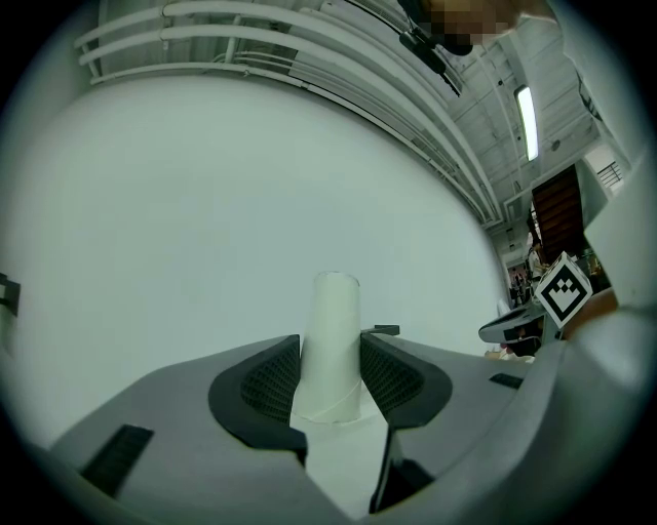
Please tell me the depth of the point at <271, 301> as seen from the camera. A rough figure will do. Say it as you would aloud.
Thirty-two centimetres.

The point at <432, 163> is how far from the camera? A rough figure will do. Say it as you would aloud.
One hundred thirty-five centimetres.

what is distance of the point at <316, 135> to the camera
A rough figure will do. Say it as you would aloud.
Sixty-two centimetres.

Estimate, in the real 3D scene, the distance from the point at <403, 124> to the point at <271, 301>. A rough figure will do. Say it as you would aloud.
One hundred seventy-four centimetres.

What's the distance between the point at <234, 154> and the point at <400, 227>? A rough figure will do. Say it as you would aloud.
Seventy centimetres.

farther from camera: the point at <400, 227> than the point at <403, 124>? True or false?
False.

From the camera's viewpoint, is the point at <234, 154> closer in than the point at <291, 134>? True or false?
True.

